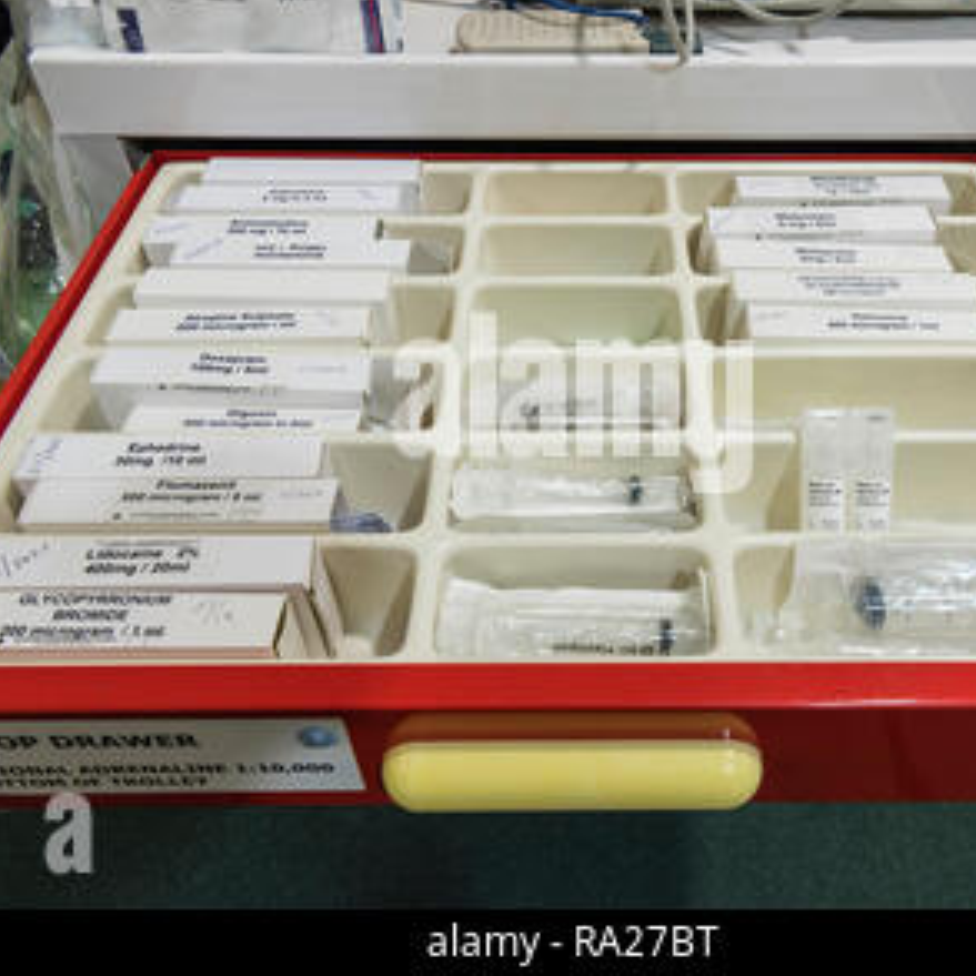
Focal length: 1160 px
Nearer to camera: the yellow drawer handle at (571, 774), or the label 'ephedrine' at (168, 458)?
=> the yellow drawer handle
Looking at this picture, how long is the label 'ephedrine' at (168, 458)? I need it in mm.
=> approx. 129 mm
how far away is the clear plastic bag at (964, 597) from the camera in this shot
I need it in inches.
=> approx. 19.0 in
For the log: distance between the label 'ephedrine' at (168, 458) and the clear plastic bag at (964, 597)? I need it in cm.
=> approx. 34.1 cm
